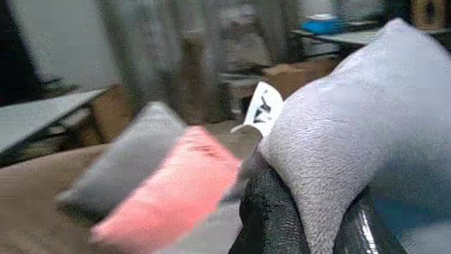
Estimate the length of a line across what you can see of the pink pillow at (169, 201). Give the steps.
Physical size ≈ 25.5 cm
Edge pixels: (123, 250), (223, 146)
Size in pixels = √((223 - 123)² + (250 - 146)²) = 144 px
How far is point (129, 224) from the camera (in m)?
0.536
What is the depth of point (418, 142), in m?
0.091
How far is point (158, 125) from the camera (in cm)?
75.0
